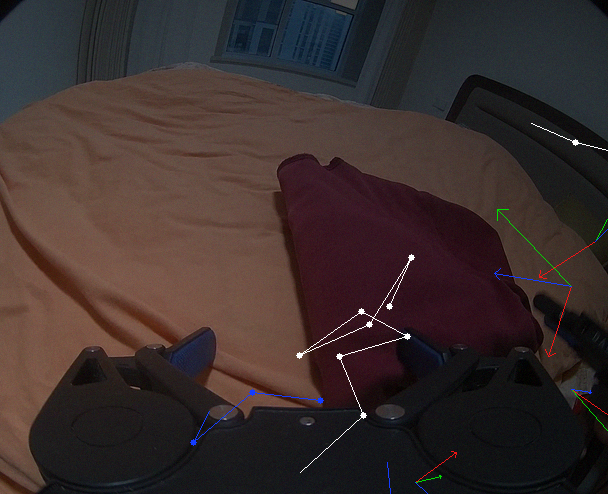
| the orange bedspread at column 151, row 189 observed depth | 10 in |
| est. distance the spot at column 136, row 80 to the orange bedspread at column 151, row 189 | 19 in |
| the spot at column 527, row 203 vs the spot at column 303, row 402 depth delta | 17 in |
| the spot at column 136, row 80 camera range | 18 in |
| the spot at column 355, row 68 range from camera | 111 in |
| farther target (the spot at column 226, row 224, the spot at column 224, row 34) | the spot at column 224, row 34 |
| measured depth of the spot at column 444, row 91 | 78 in |
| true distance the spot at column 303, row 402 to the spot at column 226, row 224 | 7 in |
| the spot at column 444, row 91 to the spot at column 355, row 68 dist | 53 in |
